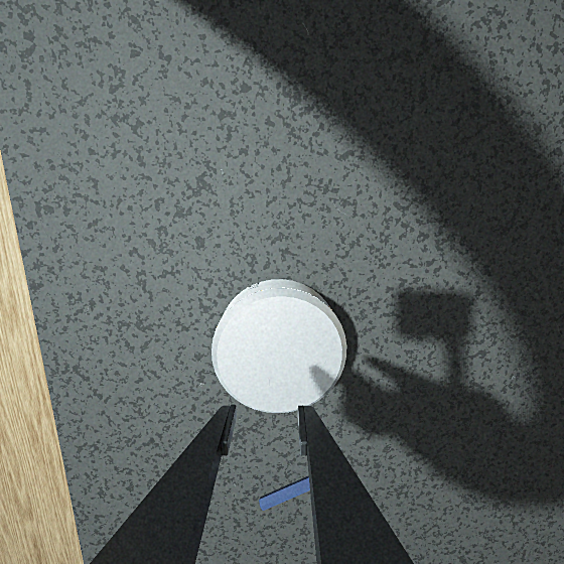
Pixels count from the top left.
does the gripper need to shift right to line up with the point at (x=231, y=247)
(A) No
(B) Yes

A

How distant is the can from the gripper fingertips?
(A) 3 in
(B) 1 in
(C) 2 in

A

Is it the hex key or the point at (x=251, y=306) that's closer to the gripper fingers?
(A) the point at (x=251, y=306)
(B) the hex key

A

